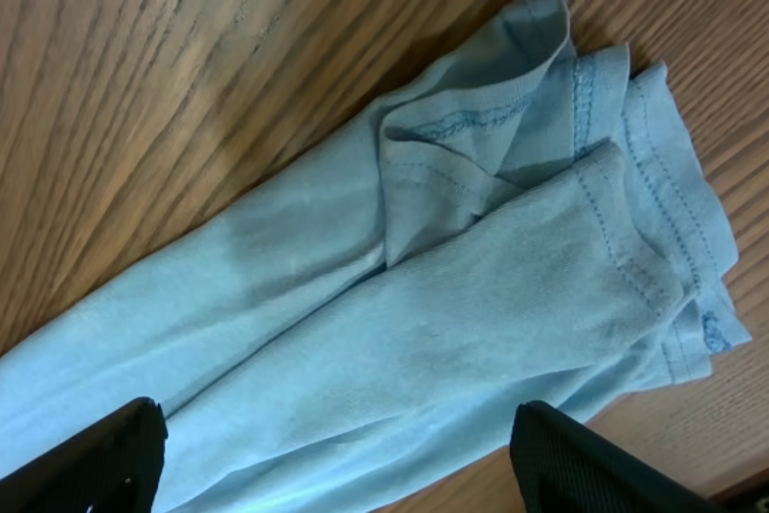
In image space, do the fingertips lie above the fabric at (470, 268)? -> No.
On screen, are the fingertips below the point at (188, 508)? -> No.
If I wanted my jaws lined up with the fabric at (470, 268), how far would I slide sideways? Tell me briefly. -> Roughly 48 mm right.
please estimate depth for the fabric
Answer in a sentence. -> I'd say 170 mm.
